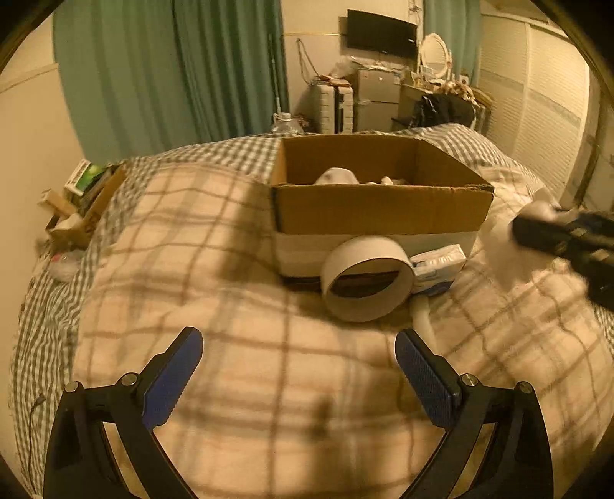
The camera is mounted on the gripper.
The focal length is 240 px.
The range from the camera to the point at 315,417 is 4.9 in.
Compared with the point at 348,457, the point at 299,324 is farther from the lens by 3.1 in.
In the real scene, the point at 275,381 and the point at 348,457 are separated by 2.7 in, point to point.
